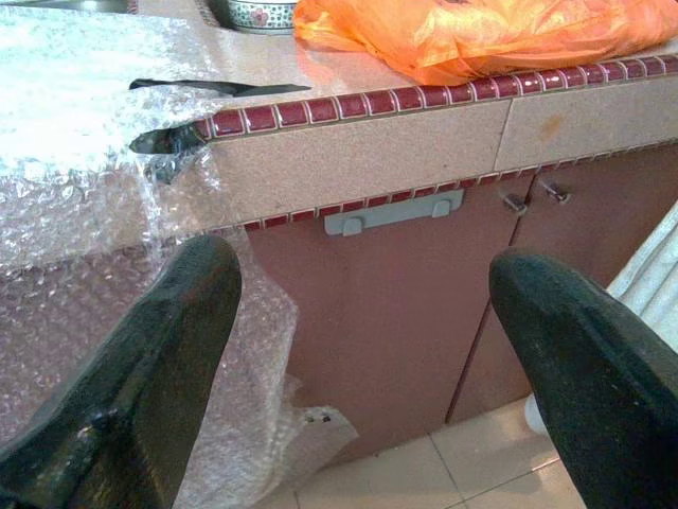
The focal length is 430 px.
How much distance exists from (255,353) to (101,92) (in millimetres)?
221

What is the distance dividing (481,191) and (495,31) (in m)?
0.17

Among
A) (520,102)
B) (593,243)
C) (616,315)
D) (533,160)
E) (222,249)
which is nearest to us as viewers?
(616,315)

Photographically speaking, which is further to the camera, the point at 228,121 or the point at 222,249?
the point at 228,121

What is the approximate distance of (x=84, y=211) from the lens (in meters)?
0.23

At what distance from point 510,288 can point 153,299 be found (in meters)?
0.07

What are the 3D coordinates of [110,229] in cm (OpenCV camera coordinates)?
(-13.0, -1.4, 24.2)

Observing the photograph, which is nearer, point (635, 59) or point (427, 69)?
point (427, 69)

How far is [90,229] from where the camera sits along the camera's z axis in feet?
0.78

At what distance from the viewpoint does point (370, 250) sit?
42.3cm

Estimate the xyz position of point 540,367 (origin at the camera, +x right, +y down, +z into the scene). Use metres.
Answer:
(0.038, 0.021, 0.081)

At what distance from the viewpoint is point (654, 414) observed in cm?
5.6

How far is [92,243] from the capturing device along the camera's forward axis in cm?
24.4

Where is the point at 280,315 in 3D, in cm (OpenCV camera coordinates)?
(-5.0, 5.1, 35.5)

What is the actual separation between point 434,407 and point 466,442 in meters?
0.15

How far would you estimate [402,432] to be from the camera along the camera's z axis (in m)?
0.79

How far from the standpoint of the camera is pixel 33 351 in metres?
0.28

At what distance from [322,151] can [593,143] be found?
24.0 centimetres

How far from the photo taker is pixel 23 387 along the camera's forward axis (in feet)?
0.97

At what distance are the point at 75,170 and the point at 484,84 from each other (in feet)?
0.84

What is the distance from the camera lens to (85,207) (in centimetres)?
23.0

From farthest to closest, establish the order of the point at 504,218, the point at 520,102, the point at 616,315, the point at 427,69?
the point at 504,218 → the point at 520,102 → the point at 427,69 → the point at 616,315
